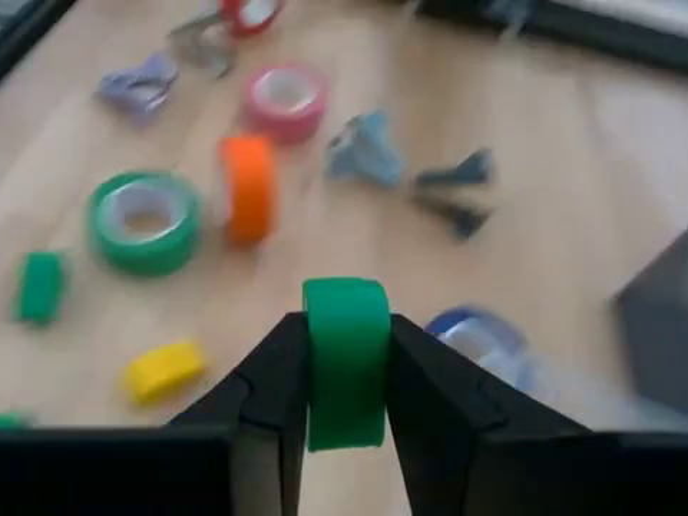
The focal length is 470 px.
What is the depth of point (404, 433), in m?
0.086
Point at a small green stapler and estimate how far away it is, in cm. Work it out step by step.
Pixel: (346, 308)
Edge pixels: (345, 277), (348, 447)
Size in the image = √((348 − 345)² + (447 − 277)²) = 170 px
True size ≈ 3.6 cm
Depth = focal length × true size ÷ size in the image = 470 × 3.6 ÷ 170 = 10.0 cm
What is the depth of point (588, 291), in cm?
31.6
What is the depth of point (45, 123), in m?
0.316
